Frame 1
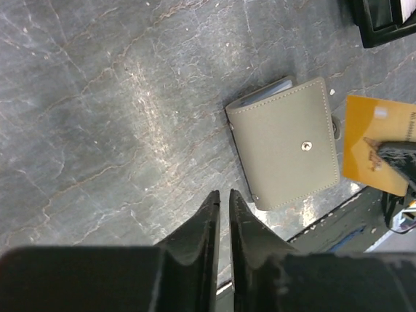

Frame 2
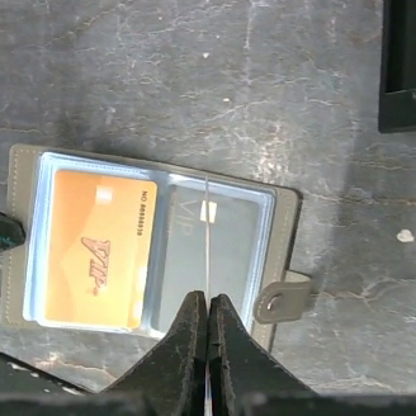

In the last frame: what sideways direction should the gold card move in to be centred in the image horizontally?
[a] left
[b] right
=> [b] right
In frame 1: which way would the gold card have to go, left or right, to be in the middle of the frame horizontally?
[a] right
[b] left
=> [b] left
